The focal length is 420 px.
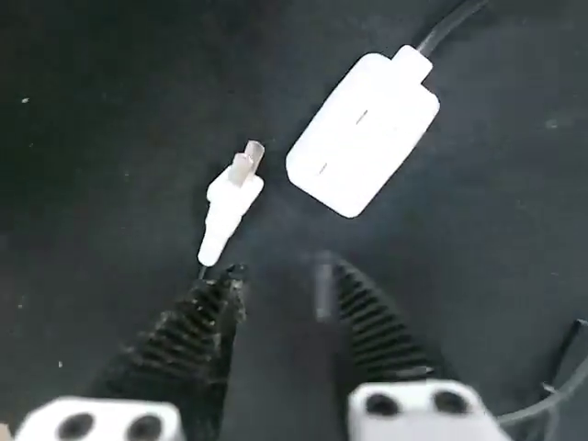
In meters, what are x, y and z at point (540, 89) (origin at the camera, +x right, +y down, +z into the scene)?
(0.094, -0.047, 0.156)

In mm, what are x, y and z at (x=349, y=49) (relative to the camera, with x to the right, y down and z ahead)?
(21, -58, 147)

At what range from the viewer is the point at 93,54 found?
143mm

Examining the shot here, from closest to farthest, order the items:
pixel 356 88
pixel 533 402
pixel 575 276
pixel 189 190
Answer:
pixel 356 88 → pixel 189 190 → pixel 575 276 → pixel 533 402

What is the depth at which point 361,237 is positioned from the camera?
0.580 feet

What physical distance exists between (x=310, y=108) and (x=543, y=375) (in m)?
0.183

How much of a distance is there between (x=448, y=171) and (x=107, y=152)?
13.2 centimetres

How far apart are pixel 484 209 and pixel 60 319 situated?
0.620ft

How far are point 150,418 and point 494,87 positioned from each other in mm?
154

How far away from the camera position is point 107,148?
156mm

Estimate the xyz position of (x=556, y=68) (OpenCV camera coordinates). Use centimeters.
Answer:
(9.8, -5.4, 15.3)

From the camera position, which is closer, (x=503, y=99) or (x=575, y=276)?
(x=503, y=99)

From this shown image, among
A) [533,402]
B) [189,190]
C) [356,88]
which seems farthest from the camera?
[533,402]

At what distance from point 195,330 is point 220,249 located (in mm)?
76

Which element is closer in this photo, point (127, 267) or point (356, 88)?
point (356, 88)

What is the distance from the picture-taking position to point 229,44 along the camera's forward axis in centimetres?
14.4

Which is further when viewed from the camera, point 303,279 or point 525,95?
point 303,279

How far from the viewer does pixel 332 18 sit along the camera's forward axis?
0.142m

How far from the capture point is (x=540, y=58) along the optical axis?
0.498 feet

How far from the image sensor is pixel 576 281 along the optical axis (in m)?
0.193

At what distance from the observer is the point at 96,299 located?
0.181m

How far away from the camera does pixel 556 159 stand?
0.168 meters
